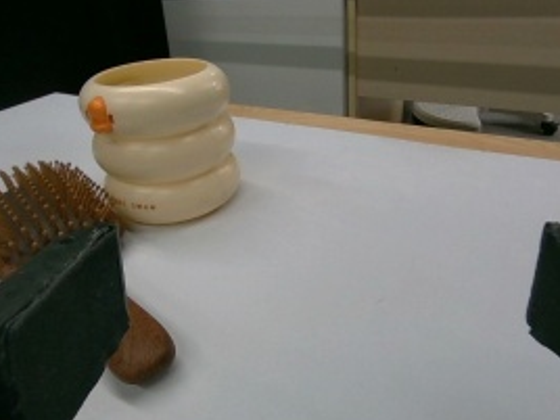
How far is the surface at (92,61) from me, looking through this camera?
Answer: 46.9 in or so.
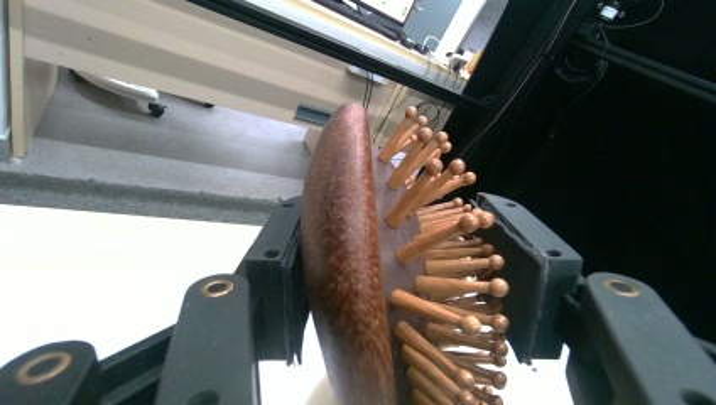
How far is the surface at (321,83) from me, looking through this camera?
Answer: 52.7 in or so.
